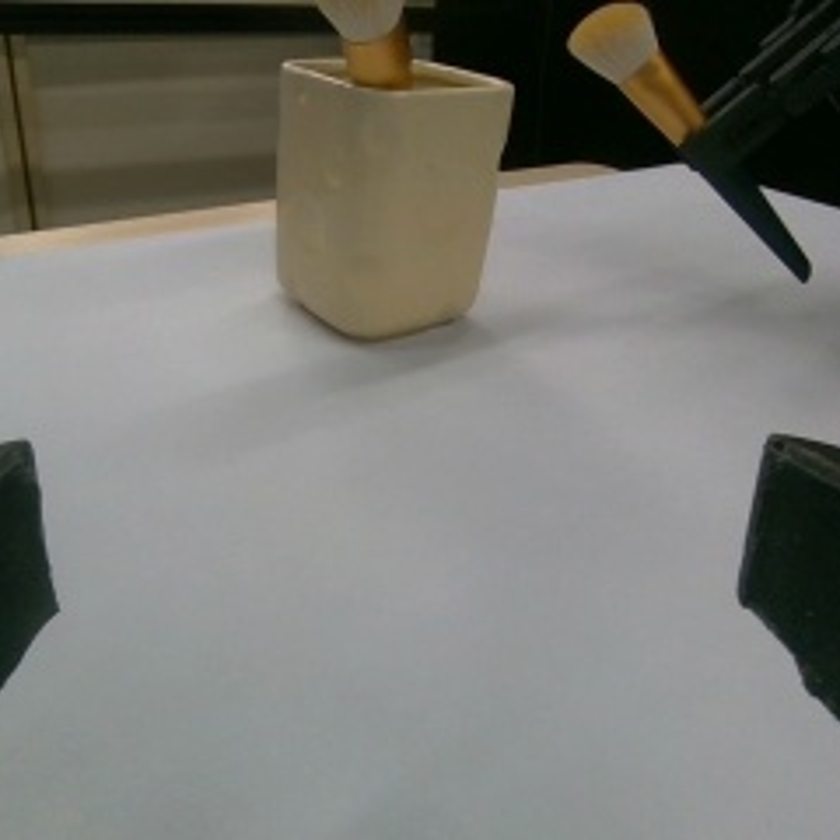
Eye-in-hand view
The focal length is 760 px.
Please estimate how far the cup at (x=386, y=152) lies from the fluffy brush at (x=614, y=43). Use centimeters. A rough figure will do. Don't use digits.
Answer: twelve centimetres
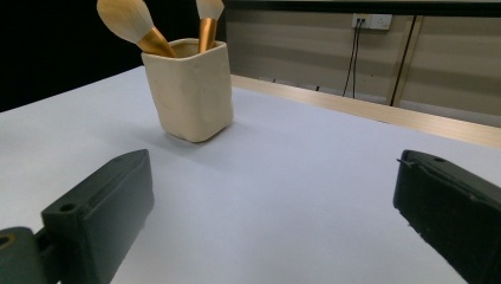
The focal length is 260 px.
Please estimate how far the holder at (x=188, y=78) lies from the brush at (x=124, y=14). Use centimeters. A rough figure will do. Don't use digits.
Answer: nine centimetres
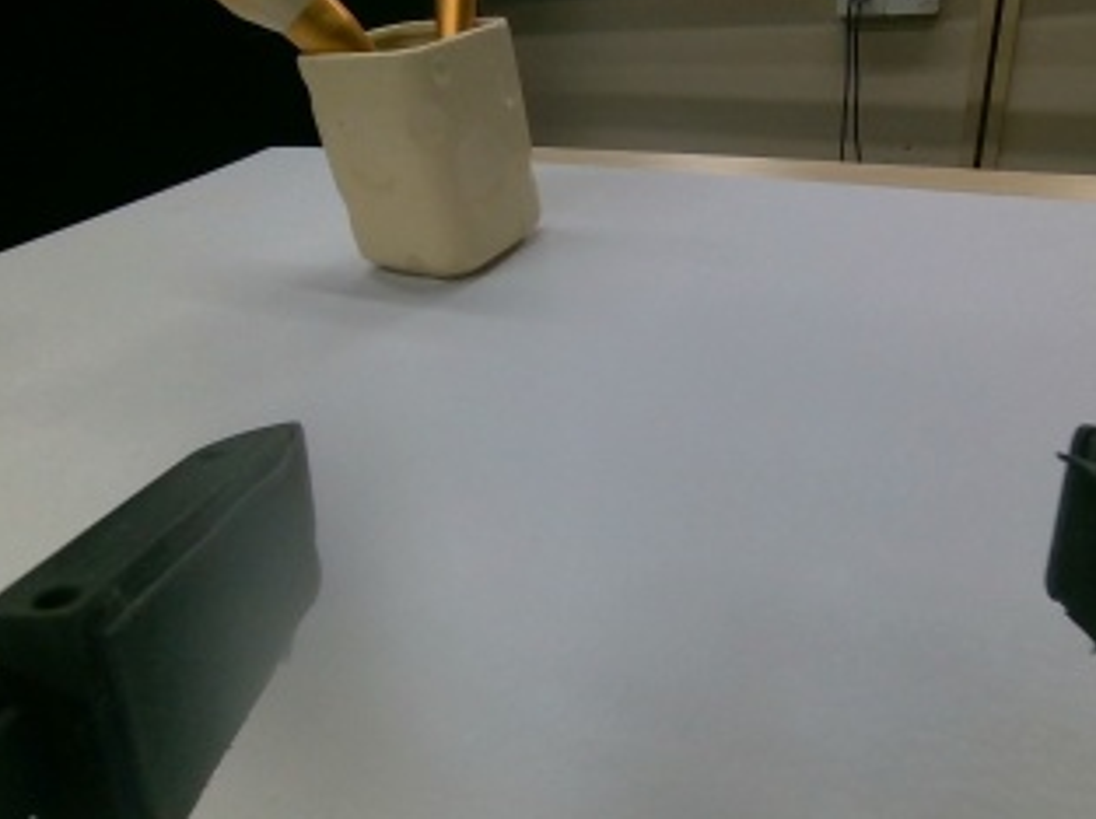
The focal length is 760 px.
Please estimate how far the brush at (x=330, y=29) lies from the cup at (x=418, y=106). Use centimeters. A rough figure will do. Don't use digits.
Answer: six centimetres
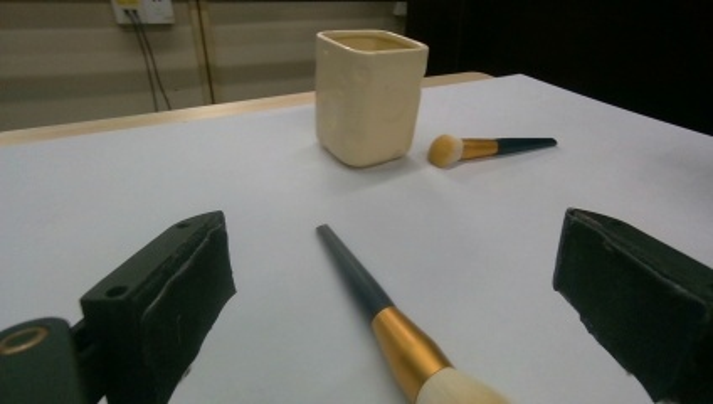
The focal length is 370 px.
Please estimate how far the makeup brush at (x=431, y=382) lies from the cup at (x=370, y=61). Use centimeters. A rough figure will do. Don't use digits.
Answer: twenty-three centimetres
